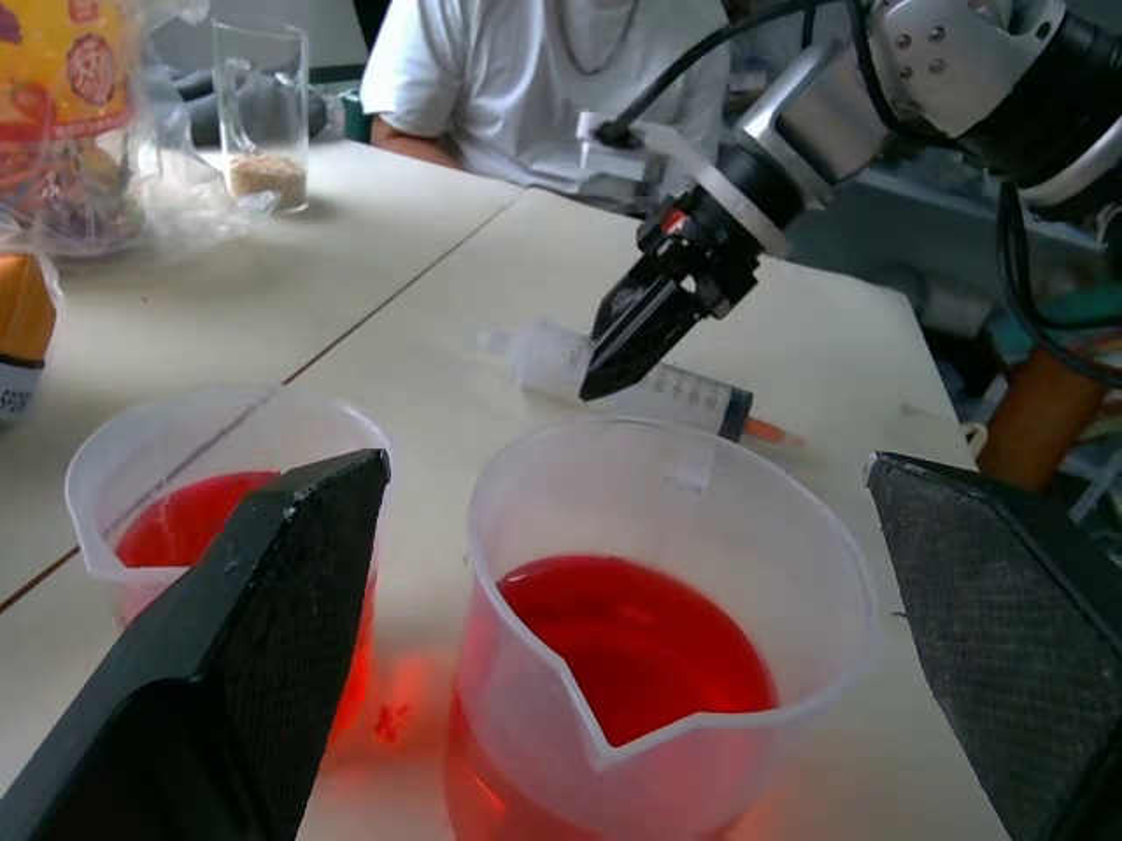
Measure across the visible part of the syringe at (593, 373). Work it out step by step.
True span ~ 19.9 cm
Edge pixels: (481, 336), (802, 443)
Apparent span = sqrt((802 - 481)**2 + (443 - 336)**2) = 338 px
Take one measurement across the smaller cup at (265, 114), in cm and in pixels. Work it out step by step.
True span ~ 5.9 cm
Edge pixels: (220, 114), (307, 114)
Apparent span = 307 - 220 = 87 px
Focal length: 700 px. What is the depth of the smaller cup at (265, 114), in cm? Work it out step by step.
Depth = focal length * true span / apparent span = 700 * 5.9 / 87 = 47.5 cm
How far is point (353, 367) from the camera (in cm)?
37.1
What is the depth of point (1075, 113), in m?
0.262
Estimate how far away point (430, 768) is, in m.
0.204
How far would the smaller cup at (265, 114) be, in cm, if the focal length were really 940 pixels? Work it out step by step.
Depth = focal length * true span / apparent span = 940 * 5.9 / 87 = 63.7 cm
